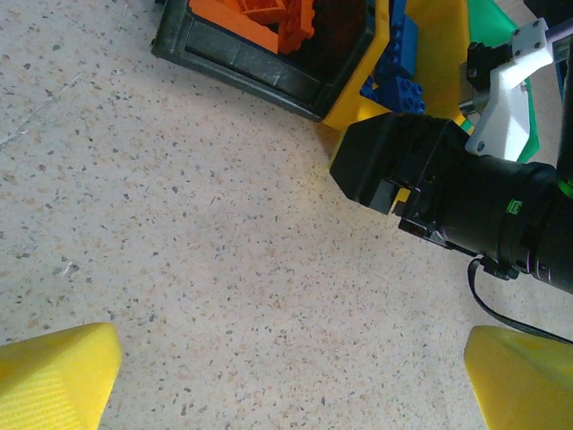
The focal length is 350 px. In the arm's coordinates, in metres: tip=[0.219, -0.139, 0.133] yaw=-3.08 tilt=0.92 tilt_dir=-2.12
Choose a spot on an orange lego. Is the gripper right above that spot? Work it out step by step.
Orange lego: at (295, 29)
Spot straight below the gripper: (157, 319)
Gap right in the picture ≈ 0.071 m
Gap up in the picture ≈ 0.203 m
Picture right, in the arm's axes = (cos(yaw), sin(yaw)) = (cos(-3.08), sin(-3.08)) = (-0.998, -0.062)
Picture up, in the arm's axes = (-sin(yaw), cos(yaw)) = (0.062, -0.998)
Move = gap right · picture right + gap up · picture up = 0.071 · (-0.998, -0.062) + 0.203 · (0.062, -0.998) = (-0.058, -0.207) m
New position = tip + move = (0.219, -0.139) + (-0.058, -0.207) = (0.161, -0.346) m
Distance to move = √((-0.058)² + (-0.207)²) = 0.215 m
Lined up (within 0.02 m)? 0.215 ≥ 0.02, so no
